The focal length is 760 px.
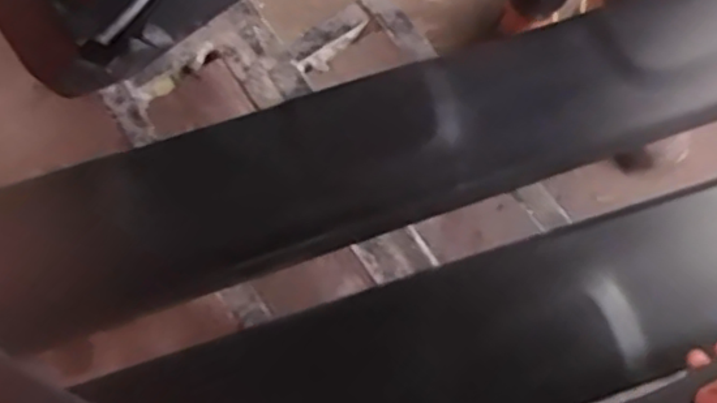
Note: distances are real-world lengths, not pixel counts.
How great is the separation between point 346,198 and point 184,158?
0.140 m

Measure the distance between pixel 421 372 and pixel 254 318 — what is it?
15.3 centimetres

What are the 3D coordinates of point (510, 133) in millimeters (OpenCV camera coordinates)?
(127, -57, 613)

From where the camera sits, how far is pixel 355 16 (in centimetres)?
68.6

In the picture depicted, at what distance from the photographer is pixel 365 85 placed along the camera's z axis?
0.640 meters

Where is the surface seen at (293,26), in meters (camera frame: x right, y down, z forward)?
(-0.090, -0.259, 1.114)

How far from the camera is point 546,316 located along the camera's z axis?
56.1cm

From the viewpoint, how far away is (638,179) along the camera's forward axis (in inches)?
36.75

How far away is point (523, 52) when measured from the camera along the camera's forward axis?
637 mm

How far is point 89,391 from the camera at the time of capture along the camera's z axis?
60.6cm

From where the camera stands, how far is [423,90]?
0.624 meters

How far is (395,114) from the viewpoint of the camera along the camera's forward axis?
2.049 feet

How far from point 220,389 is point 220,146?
195 mm

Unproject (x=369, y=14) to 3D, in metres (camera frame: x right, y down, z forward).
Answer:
(0.012, -0.172, 0.684)

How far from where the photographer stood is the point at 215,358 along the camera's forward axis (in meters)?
0.603

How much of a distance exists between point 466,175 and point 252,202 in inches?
6.86

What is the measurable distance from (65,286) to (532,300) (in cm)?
36.0
